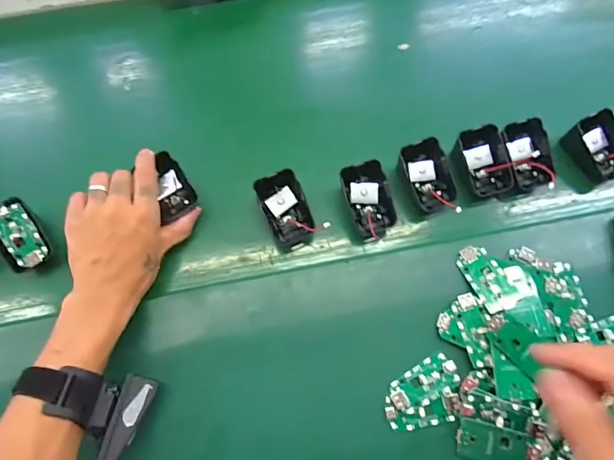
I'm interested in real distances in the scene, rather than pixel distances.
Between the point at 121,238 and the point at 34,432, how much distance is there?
15.3cm

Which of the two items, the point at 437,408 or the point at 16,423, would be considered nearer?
the point at 16,423

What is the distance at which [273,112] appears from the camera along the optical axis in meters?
0.813

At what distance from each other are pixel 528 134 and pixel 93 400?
18.55 inches

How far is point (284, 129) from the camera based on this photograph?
0.855 metres

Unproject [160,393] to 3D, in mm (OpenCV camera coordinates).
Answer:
(-129, 143, 348)

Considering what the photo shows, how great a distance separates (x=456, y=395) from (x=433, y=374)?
2.5 centimetres

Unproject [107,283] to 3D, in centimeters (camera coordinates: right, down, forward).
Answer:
(-17.1, 4.5, 34.0)

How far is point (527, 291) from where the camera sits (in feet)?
1.219

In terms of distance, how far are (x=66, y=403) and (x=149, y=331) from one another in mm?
91

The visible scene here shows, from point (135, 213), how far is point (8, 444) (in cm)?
18.5

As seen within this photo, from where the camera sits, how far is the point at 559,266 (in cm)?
39.8

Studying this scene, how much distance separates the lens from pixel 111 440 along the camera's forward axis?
0.307m

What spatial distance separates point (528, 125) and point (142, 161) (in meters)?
0.389

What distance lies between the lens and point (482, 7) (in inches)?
20.98

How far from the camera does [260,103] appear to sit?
2.616 ft

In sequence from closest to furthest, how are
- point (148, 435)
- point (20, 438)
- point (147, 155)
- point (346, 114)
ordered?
point (20, 438) → point (148, 435) → point (147, 155) → point (346, 114)

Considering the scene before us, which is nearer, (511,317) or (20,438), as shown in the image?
(20,438)

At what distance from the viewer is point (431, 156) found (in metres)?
0.422

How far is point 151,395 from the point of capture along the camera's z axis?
33.3 cm

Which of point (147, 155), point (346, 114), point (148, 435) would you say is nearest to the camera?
point (148, 435)

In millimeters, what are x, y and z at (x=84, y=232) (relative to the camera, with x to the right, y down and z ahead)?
(-195, 2, 346)

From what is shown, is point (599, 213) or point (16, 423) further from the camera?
point (599, 213)
